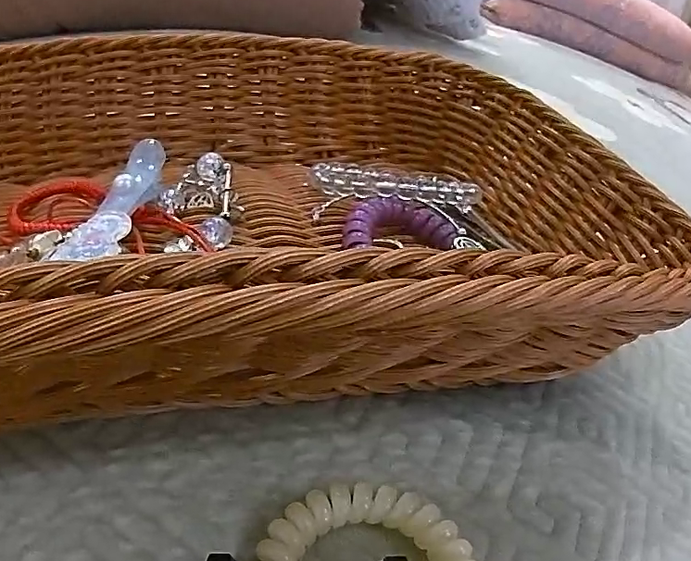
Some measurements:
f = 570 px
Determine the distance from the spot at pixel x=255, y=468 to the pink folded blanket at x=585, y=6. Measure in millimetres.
1319 mm
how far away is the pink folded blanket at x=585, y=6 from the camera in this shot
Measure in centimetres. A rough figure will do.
111 cm
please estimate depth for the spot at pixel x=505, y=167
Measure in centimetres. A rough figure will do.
25 cm
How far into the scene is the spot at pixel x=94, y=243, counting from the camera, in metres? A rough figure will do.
0.14 m
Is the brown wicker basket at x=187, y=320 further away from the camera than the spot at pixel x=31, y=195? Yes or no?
No
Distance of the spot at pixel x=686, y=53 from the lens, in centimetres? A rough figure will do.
120 cm
